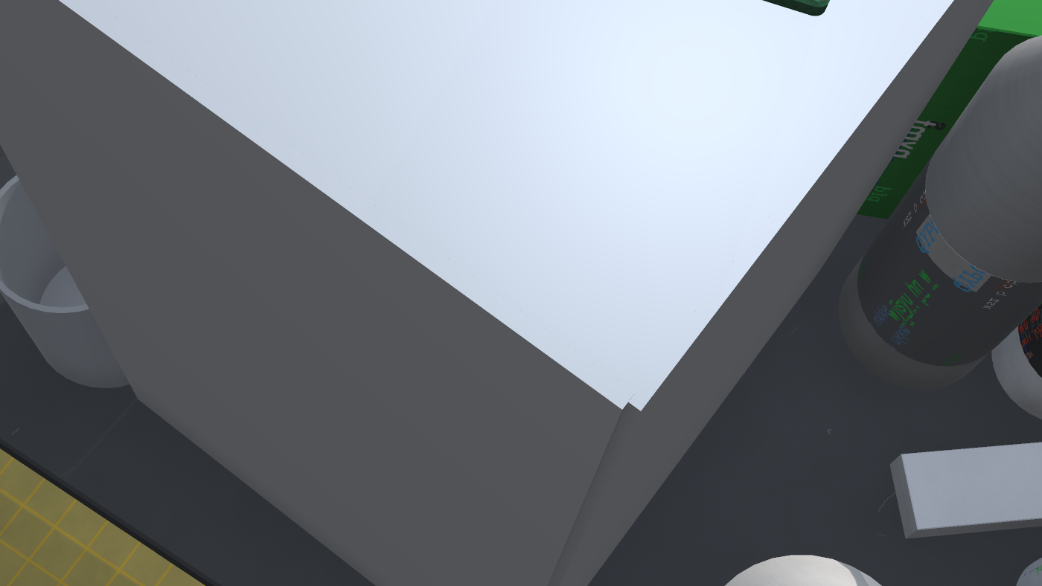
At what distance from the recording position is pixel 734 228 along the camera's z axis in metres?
0.347

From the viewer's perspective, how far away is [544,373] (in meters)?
0.341

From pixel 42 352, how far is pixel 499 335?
50.2cm

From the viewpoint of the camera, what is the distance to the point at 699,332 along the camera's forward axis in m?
0.336

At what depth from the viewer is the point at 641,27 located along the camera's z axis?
1.207ft

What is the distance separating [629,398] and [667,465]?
0.365 metres

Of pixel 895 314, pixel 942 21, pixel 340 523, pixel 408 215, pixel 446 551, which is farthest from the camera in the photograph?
pixel 895 314

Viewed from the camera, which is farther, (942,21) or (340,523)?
(340,523)

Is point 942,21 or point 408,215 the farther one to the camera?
point 942,21

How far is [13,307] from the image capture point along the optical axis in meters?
0.706

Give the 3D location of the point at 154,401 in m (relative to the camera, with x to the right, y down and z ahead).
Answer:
(-0.192, 0.057, 0.756)

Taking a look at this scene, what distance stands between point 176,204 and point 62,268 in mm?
407

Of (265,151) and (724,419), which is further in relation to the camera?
(724,419)

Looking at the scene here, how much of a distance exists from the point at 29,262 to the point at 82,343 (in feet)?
0.243

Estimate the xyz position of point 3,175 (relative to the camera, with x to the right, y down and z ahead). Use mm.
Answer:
(-300, -68, 834)

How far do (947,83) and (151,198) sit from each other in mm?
437

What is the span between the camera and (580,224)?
34.5 cm

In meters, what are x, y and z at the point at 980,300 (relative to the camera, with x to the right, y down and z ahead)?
(0.225, 0.004, 0.705)

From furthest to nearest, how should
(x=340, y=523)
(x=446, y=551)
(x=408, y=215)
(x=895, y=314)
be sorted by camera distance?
(x=895, y=314), (x=340, y=523), (x=446, y=551), (x=408, y=215)

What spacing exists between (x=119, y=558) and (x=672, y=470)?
39.08 inches

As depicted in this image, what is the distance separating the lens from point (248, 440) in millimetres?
666

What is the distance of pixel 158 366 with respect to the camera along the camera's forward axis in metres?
0.667

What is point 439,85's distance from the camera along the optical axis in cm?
35.7
